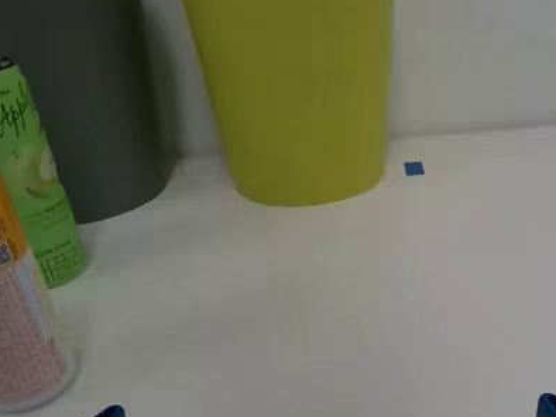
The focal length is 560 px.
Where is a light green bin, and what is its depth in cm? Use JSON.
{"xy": [292, 57], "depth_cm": 45.3}
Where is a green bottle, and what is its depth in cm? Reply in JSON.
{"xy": [35, 193], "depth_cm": 39.7}
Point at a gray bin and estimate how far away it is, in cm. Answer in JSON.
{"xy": [74, 86], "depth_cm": 47.7}
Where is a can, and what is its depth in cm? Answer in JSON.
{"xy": [23, 331], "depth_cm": 28.8}
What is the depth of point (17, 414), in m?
0.31
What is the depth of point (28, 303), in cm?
28.5
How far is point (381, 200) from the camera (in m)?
0.53
